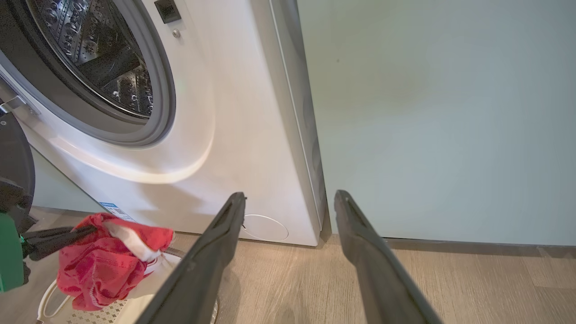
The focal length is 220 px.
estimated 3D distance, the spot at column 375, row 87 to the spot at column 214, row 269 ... 220 mm
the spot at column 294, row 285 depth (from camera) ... 457 mm
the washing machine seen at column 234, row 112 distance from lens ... 274 mm
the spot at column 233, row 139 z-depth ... 308 mm
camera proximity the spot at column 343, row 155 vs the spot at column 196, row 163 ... the spot at column 343, row 155
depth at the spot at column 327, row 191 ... 348 mm
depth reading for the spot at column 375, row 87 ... 222 mm
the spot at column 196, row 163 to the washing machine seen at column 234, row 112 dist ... 153 mm
